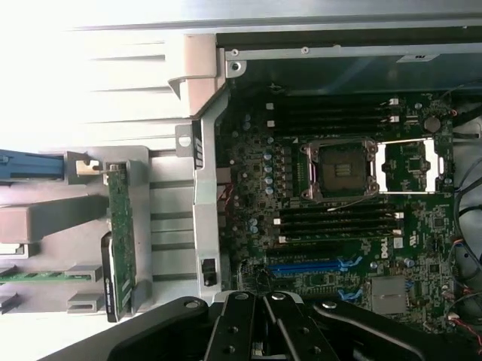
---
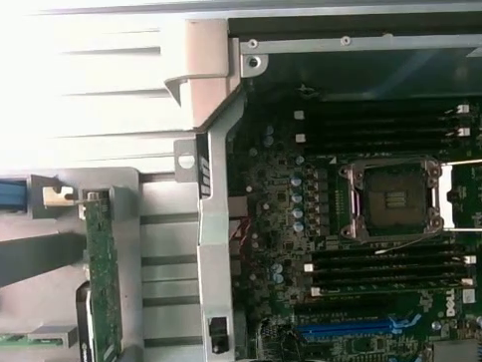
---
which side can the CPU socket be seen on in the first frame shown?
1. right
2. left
1.
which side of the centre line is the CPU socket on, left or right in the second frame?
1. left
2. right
2.
